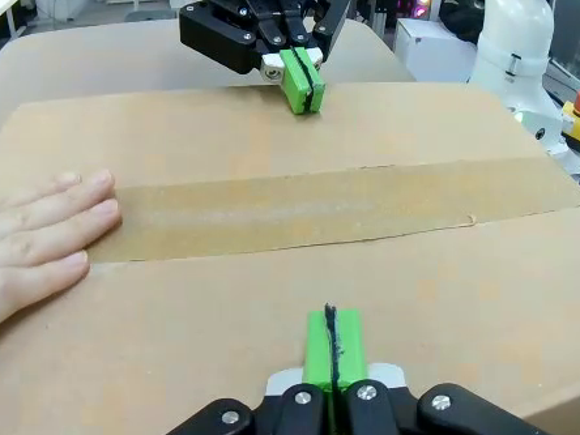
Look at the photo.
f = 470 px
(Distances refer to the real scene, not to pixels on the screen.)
Prompt: Judging from the image, how far is point (x=551, y=137) from point (x=346, y=273)? A rough figure will do.
Response: Around 0.66m, point to point.

Prompt: Could you figure out which of point (x=551, y=137) and point (x=24, y=89) is farther away?
Response: Point (x=551, y=137) is deeper.

Prompt: What's the z-distance of point (x=256, y=367) from the camera? A rough figure will do.
Response: Roughly 0.16m.

Prompt: Calculate the distance from point (x=24, y=89) to point (x=15, y=336). A rough figure will do.
Response: About 0.47m.

Prompt: Distance from point (x=60, y=386) to point (x=80, y=166)? A rough figure will do.
Response: That's roughly 0.13m.

